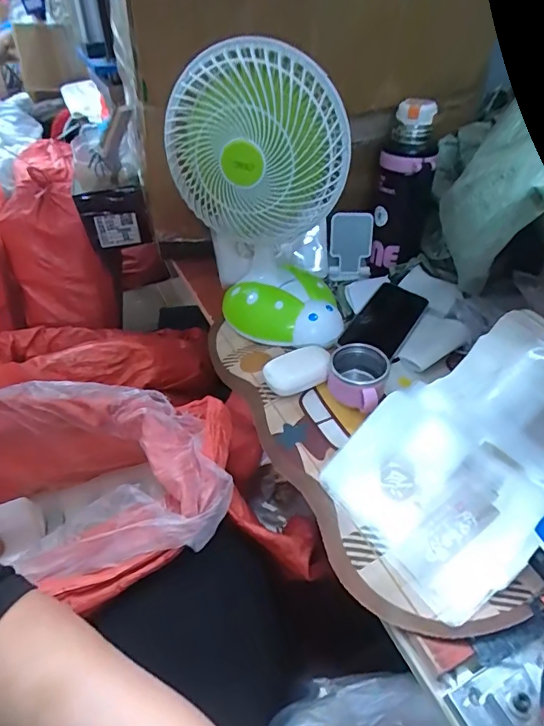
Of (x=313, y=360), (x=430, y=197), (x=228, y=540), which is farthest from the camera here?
(x=430, y=197)

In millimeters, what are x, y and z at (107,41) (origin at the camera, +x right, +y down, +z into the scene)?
(-280, -547, 791)

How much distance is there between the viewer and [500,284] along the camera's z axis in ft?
2.057

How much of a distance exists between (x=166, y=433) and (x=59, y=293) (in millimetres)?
521

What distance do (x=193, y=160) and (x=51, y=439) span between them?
16.17 inches

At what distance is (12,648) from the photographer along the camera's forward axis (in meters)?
0.296

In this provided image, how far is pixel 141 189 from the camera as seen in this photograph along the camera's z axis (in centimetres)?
75.0

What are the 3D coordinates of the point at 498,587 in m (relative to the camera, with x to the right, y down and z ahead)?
(0.191, 0.189, 0.392)

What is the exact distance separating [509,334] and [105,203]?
2.131ft

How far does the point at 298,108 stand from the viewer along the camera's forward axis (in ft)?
1.520

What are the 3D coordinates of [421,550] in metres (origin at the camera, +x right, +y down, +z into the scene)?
(0.137, 0.170, 0.423)

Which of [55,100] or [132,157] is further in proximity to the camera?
[55,100]

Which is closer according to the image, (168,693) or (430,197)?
(168,693)

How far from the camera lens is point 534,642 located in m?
0.379

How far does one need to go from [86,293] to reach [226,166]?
56.2cm

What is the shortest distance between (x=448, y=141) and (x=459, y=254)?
29.6 cm

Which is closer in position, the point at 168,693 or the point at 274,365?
the point at 168,693

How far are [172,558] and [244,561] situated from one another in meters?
0.084

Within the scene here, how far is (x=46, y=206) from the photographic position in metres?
0.874

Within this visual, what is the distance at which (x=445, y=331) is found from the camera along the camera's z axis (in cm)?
63.5

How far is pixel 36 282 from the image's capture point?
928mm

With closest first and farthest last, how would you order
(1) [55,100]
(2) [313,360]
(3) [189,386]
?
(2) [313,360] < (3) [189,386] < (1) [55,100]

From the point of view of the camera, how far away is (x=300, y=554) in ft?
1.738
